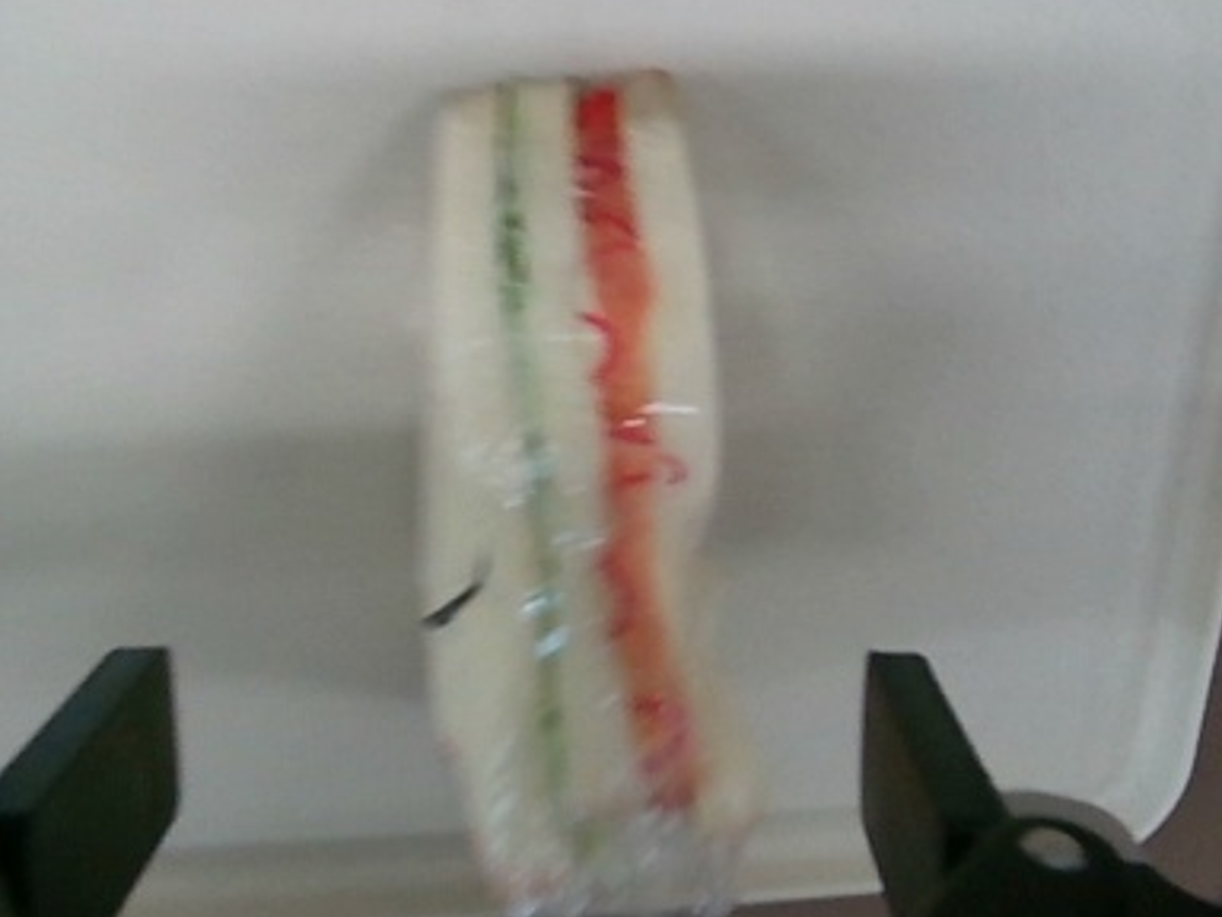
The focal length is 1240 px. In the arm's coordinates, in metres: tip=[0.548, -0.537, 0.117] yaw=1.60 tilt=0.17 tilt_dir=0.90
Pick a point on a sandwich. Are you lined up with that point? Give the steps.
Sandwich: at (564, 517)
Where the gripper would land: (506, 490)
Gap right in the image ≈ 0.010 m
Gap up in the image ≈ -0.003 m
Image right, in the arm's axes = (cos(yaw), sin(yaw)) = (cos(1.60), sin(1.60)) = (-0.029, 1.000)
Image up, in the arm's axes = (-sin(yaw), cos(yaw)) = (-1.000, -0.029)
Move = gap right * image right + gap up * image up = 0.010 * (-0.029, 1.000) + (-0.003) * (-1.000, -0.029) = (0.003, 0.010) m
New position = tip + move = (0.548, -0.537) + (0.003, 0.010) = (0.551, -0.527) m
Length of the move = sqrt(0.003^2 + 0.010^2) = 0.010 m
Lined up (within 0.02 m)? 0.010 < 0.02, so yes
